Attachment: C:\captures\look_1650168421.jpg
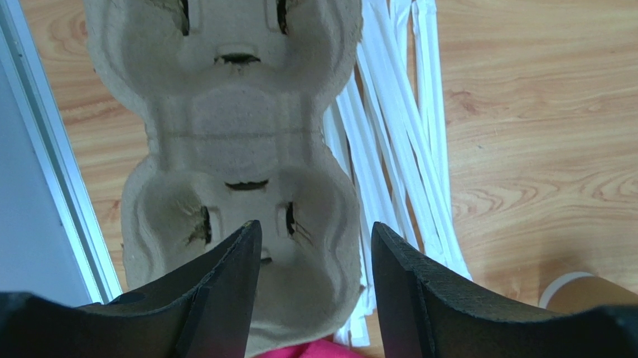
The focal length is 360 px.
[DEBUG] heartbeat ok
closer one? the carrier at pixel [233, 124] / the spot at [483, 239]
the carrier at pixel [233, 124]
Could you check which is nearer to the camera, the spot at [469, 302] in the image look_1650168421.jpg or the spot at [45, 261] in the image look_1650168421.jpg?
the spot at [469, 302] in the image look_1650168421.jpg
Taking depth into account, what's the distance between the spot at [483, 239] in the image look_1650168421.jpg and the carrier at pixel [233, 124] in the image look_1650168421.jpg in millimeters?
239mm
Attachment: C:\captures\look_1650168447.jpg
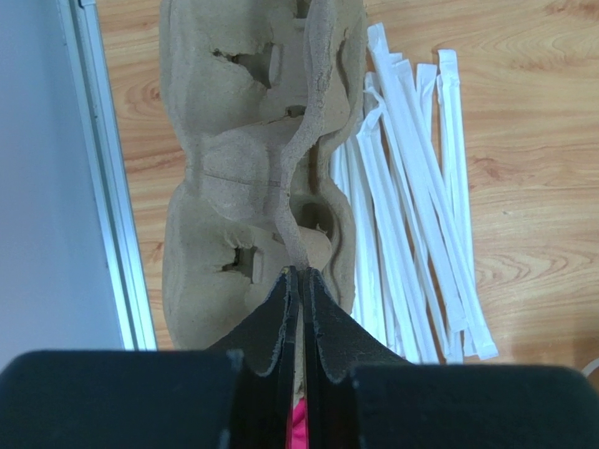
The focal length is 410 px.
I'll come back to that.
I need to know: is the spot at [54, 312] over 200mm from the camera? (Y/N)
Y
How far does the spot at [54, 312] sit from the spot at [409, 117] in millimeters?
322mm
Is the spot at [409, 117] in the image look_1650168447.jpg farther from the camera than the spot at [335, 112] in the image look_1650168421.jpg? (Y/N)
Y
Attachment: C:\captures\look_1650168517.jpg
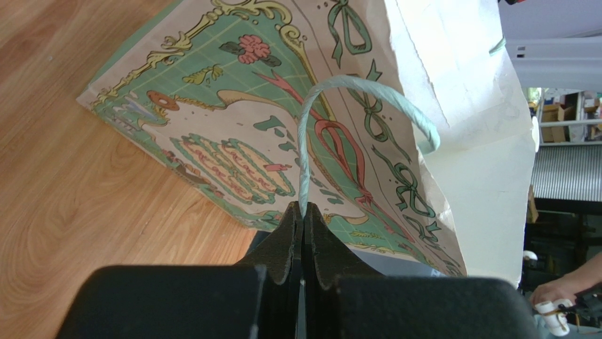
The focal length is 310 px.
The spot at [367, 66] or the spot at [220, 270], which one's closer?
the spot at [220, 270]
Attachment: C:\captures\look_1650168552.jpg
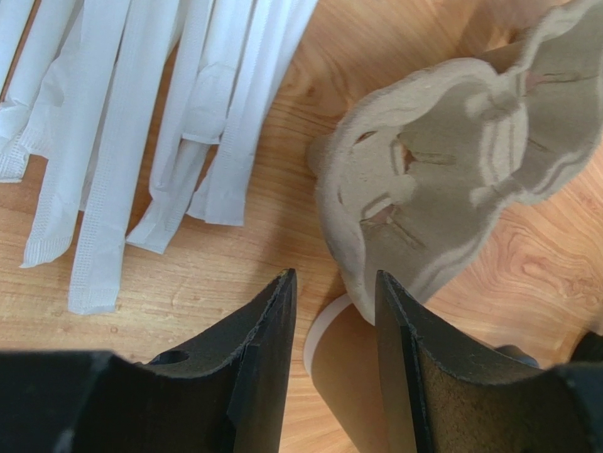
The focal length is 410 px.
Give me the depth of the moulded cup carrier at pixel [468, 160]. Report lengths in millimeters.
187mm
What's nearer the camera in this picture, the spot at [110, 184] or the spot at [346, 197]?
the spot at [110, 184]
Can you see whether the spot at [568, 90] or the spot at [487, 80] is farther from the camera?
the spot at [568, 90]
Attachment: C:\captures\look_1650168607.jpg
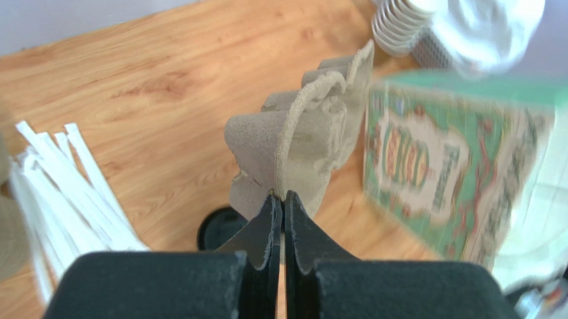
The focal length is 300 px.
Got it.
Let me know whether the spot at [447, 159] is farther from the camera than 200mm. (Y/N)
Y
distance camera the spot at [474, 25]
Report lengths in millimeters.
574mm
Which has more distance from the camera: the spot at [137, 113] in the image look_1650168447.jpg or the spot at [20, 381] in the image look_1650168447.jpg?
the spot at [137, 113] in the image look_1650168447.jpg
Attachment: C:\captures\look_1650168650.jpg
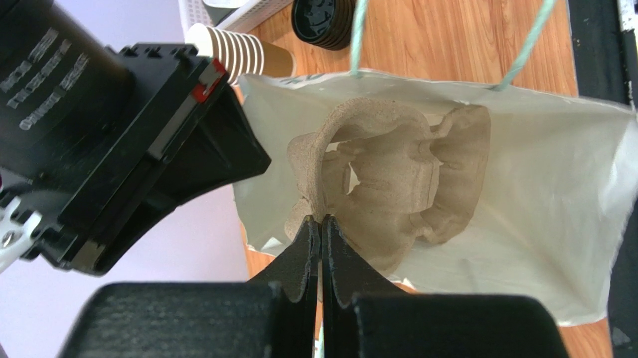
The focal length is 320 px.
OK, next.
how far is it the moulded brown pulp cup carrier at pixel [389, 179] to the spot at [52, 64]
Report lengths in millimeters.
147mm
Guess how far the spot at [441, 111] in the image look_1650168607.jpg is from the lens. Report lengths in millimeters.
345mm
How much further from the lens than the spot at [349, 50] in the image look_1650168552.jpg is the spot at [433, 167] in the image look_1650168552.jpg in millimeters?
33mm
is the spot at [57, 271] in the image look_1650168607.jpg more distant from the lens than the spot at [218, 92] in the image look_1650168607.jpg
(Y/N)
N
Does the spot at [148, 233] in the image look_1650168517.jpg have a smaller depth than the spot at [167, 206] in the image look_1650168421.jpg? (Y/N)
N
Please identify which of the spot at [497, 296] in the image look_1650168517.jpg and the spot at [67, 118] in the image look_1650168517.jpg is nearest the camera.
the spot at [497, 296] in the image look_1650168517.jpg
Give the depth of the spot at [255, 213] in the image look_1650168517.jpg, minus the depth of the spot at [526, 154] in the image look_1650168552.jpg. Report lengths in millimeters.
71mm
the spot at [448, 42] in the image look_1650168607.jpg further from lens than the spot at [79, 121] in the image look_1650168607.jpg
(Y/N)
Y
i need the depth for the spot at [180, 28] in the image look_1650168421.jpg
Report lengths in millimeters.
175mm
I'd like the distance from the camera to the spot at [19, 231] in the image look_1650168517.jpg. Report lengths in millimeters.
223mm
